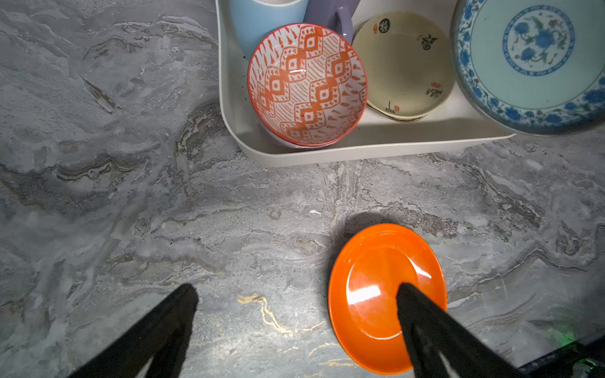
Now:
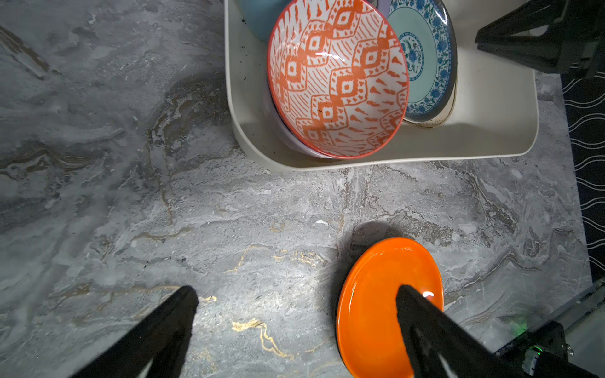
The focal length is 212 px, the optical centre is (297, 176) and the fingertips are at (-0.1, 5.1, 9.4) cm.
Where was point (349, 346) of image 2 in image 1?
[345, 330]
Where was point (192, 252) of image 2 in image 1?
[205, 234]
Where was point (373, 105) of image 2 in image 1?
[345, 105]
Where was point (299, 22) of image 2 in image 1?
[274, 50]
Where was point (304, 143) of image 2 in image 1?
[282, 138]
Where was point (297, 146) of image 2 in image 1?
[276, 140]
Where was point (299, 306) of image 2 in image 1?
[296, 287]
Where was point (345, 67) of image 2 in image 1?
[321, 79]
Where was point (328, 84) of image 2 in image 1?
[309, 94]
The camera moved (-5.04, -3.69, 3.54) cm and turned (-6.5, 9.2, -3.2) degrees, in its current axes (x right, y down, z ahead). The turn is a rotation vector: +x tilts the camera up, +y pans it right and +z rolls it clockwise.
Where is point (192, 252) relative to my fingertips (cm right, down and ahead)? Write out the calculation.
In image 1: (205, 234)
Lens distortion: small
With the camera's turn undone = (205, 234) rotated by (6.5, -9.2, 3.2) degrees = (161, 206)
Shift in y = 206 − 252 = -46 px
Pixels from centre = 206 − 176 = 30 px
Depth = (focal length × move down − pixels from centre × move ahead) ÷ shift = (212 × (-3.69) − 30 × 3.54) ÷ (-46) = (-782.28 − 106.2) ÷ (-46) = -888.48 ÷ (-46) = 19.3 cm
Right of the camera ≈ -9.6 cm
Down from the camera ≈ 6.5 cm
Offset = (right, down, depth) − fingertips = (-9.6, 6.5, 19.3) − (-0.1, 5.1, 9.4) = (-9.5, 1.4, 9.9) cm
Between the fingers? no
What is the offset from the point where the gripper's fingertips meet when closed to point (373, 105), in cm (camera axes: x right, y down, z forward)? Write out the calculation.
In image 1: (345, 105)
Lens distortion: small
With the camera's turn undone = (345, 105) rotated by (6.5, -9.2, 3.2) degrees = (316, 81)
Shift in x = 316 − 373 = -57 px
Pixels from centre = 316 − 297 = 19 px
Depth = (focal length × move right − pixels from centre × move ahead) ÷ shift = (212 × (-5.04) − 19 × 3.54) ÷ (-57) = (-1068.48 − 67.26) ÷ (-57) = -1135.74 ÷ (-57) = 19.9 cm
Right of the camera ≈ 7.2 cm
Down from the camera ≈ -6.2 cm
Offset = (right, down, depth) − fingertips = (7.2, -6.2, 19.9) − (-0.1, 5.1, 9.4) = (7.3, -11.3, 10.5) cm
Between the fingers? no
